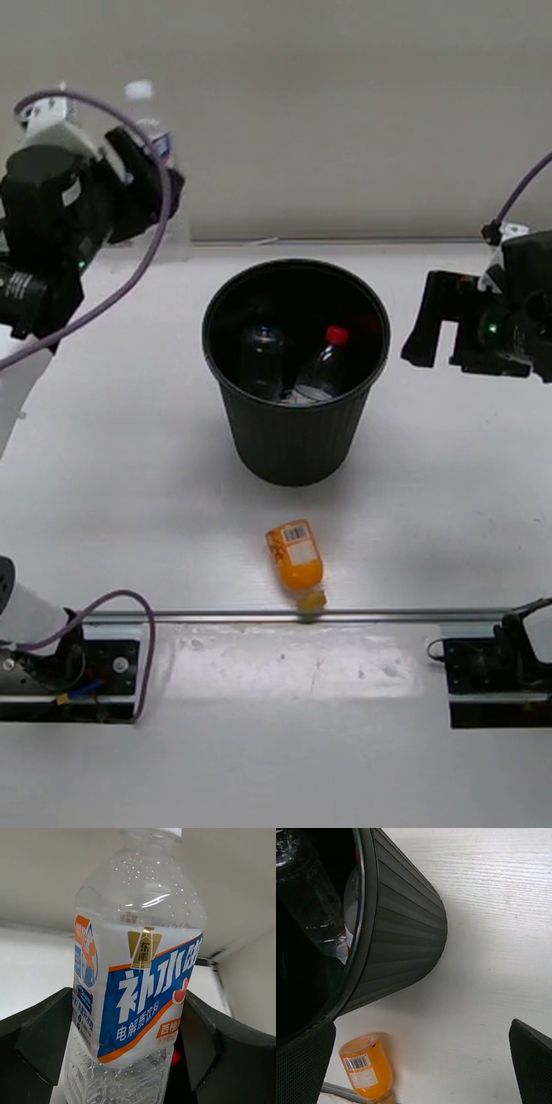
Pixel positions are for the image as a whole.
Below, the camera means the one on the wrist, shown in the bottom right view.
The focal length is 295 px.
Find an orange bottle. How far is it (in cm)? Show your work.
Pixel: (365, 1069)
Edges: (349, 1080), (392, 1068)
Span in pixels = √((392 − 349)² + (1080 − 1068)²) = 45 px
True span ≈ 6.6 cm
Depth = focal length × true span / span in pixels = 295 × 6.6 / 45 = 43.3 cm
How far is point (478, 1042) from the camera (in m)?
0.433
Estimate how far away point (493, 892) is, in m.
0.405
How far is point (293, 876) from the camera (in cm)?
29.7
